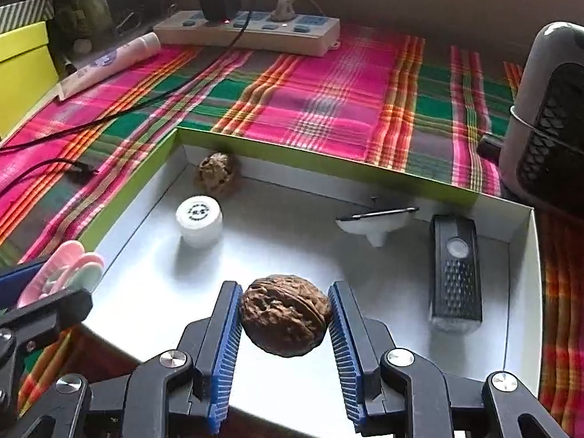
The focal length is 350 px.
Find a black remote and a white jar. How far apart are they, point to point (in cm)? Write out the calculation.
Black remote: at (455, 274), depth ≈ 16.0 cm
White jar: at (200, 220), depth ≈ 19.8 cm
Difference in the image plane ≈ 13.7 cm
Depth difference = 19.8 - 16.0 = 3.8 cm
Distance = √(difference in the image plane² + depth difference²) = √(13.7² + 3.8²) = 14.2 cm
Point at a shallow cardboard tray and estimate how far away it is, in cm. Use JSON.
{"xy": [527, 278], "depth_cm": 15.1}
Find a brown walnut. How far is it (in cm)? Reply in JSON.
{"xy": [284, 315], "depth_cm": 10.2}
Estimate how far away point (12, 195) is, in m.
0.257
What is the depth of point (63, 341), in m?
0.168
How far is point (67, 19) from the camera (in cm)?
44.1
